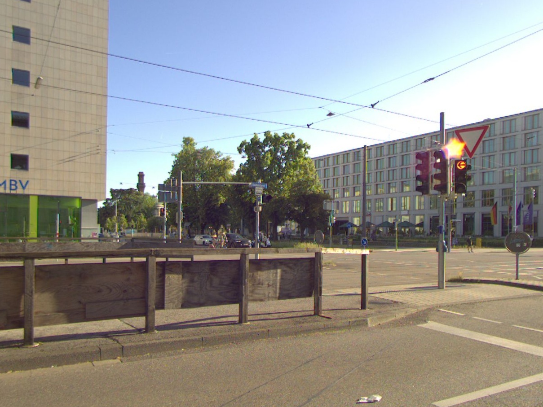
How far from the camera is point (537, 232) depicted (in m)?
80.0

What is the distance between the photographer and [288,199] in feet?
201

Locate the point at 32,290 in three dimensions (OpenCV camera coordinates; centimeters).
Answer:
(-276, 96, 488)

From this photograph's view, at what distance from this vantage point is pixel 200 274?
6.09m

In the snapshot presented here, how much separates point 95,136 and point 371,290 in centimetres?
3373

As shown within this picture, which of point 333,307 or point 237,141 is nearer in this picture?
point 333,307

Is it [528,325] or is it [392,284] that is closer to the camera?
[528,325]

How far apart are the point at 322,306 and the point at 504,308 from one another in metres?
3.82

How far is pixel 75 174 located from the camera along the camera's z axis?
37.0m

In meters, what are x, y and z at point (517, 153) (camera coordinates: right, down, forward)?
(43.92, -8.55, 83.50)

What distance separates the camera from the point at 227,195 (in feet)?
244

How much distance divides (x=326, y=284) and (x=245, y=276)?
5.95 metres

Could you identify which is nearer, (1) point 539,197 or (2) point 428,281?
(2) point 428,281

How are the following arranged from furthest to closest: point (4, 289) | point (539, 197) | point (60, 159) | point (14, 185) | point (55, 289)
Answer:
1. point (539, 197)
2. point (60, 159)
3. point (14, 185)
4. point (55, 289)
5. point (4, 289)

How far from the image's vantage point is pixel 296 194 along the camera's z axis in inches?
2355

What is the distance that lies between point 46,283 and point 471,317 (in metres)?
6.85

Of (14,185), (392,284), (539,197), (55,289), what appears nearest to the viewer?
(55,289)

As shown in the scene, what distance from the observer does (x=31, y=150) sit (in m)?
35.2

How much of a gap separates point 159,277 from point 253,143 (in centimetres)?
6034

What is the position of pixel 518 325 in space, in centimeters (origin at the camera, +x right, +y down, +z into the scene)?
(395, 190, 732)

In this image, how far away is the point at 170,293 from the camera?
5.80 metres

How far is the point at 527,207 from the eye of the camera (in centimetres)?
7546

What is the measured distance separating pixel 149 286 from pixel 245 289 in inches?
60.5
